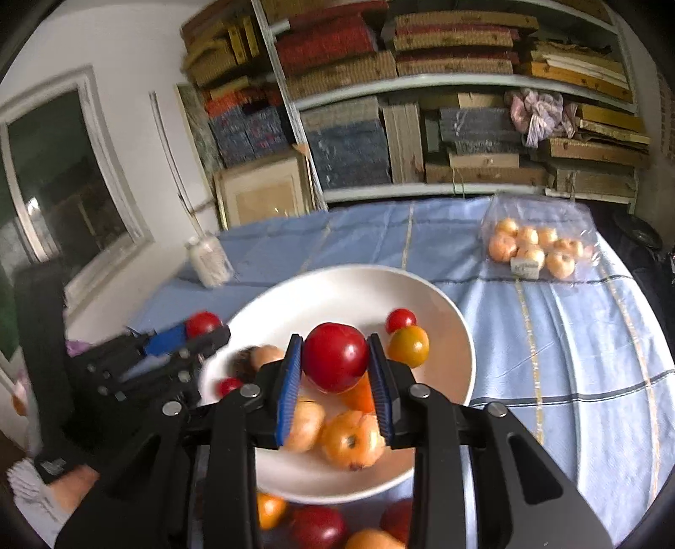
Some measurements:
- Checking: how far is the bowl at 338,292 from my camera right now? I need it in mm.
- About 314 mm from the camera.
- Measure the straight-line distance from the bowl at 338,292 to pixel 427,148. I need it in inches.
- Estimated: 45.3 in.
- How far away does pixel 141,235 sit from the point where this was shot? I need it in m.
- Its depth is about 1.150 m.
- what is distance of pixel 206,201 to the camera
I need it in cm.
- About 144.3 cm from the camera.
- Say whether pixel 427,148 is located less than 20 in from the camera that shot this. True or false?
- false
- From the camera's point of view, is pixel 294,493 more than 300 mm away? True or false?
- false
